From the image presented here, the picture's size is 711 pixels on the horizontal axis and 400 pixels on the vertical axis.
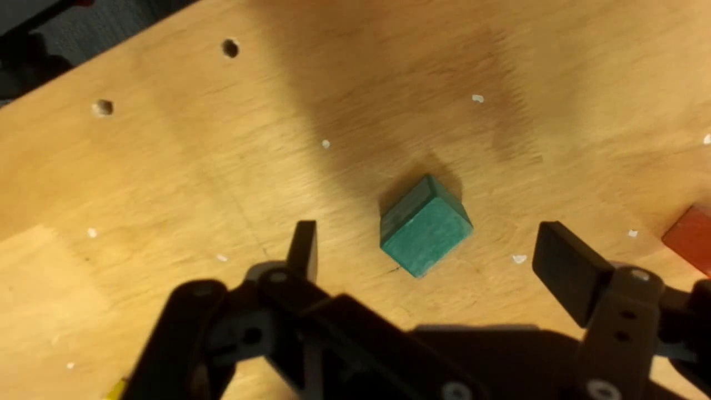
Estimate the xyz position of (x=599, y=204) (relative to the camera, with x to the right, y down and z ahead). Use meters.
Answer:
(0.136, 0.001, 0.230)

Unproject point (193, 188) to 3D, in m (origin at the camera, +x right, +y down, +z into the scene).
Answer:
(-0.098, -0.009, 0.242)

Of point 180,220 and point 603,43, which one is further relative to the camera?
point 180,220

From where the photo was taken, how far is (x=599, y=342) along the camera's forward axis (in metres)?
0.08

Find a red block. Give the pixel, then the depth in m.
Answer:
[691,239], 0.223 m

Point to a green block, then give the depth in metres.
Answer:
(427, 233), 0.204 metres

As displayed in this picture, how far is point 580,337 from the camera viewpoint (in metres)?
0.26

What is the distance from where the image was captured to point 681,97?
20.6 cm

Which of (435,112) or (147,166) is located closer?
(435,112)

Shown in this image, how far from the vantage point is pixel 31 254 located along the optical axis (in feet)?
0.88

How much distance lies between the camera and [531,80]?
208 mm

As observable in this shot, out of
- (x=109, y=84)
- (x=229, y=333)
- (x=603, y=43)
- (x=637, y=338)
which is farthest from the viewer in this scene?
(x=109, y=84)

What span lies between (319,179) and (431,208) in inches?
2.77

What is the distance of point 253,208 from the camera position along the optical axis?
24.5 centimetres

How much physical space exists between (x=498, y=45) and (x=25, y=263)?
12.61 inches

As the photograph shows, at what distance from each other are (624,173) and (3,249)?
38.2 centimetres

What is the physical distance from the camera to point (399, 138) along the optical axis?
0.22 metres

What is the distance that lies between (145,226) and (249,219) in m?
0.07

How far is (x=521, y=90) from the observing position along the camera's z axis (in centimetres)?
21.0
